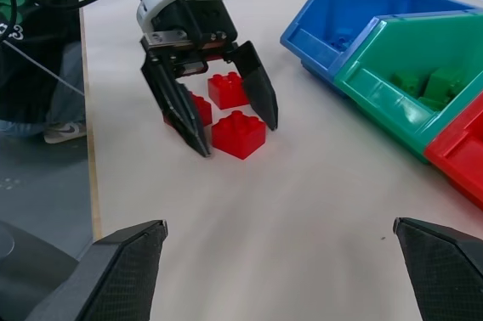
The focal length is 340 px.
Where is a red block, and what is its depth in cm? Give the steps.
Location: (238, 134)
Edge pixels: (215, 124), (263, 144)
Size in the image = √((263 − 215)² + (144 − 124)²) = 52 px
Real size ≈ 4.0 cm
Depth = focal length × real size ÷ size in the image = 340 × 4.0 ÷ 52 = 26.2 cm
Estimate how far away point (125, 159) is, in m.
0.247
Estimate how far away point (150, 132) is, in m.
0.273
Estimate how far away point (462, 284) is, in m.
0.070
